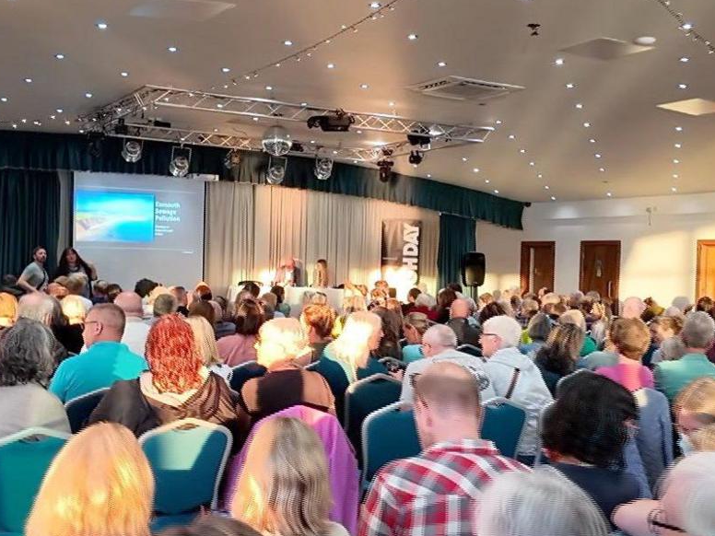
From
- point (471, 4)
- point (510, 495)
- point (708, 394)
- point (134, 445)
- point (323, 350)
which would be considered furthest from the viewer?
point (471, 4)

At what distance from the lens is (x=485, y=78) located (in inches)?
447

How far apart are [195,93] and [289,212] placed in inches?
268

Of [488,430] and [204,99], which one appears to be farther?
[204,99]

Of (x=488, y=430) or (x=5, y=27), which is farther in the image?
(x=5, y=27)

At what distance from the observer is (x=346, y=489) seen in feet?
11.8

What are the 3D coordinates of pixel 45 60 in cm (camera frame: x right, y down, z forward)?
(-322, -216, 1113)

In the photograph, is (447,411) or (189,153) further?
(189,153)

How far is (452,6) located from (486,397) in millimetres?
4646

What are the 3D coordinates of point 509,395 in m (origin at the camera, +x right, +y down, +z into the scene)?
(0.79, 0.66, 5.06)

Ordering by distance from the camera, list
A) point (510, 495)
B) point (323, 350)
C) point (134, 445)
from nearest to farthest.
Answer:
1. point (510, 495)
2. point (134, 445)
3. point (323, 350)

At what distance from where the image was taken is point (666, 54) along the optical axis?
978cm

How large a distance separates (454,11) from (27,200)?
10.6 metres

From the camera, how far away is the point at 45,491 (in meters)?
2.10

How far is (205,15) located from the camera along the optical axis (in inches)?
361

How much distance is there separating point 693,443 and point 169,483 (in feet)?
6.13

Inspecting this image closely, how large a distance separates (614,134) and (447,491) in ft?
42.0

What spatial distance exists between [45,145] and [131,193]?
1573 millimetres

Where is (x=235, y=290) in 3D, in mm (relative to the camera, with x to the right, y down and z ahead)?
(-2192, 431, 18650)

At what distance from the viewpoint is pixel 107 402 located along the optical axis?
3.92 meters

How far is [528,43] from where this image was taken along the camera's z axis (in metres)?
9.69

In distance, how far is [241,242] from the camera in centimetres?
1891

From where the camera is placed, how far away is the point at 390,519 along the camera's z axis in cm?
240
